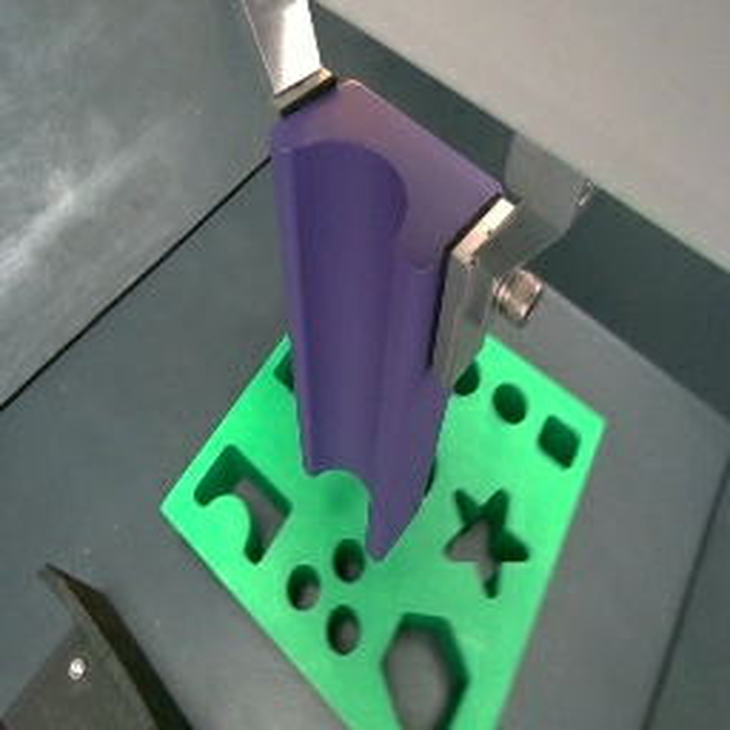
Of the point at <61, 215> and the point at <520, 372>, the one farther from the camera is the point at <61, 215>.
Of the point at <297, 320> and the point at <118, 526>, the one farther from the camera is the point at <118, 526>.
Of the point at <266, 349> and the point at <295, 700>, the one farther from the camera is the point at <266, 349>.
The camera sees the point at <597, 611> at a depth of 322 mm.
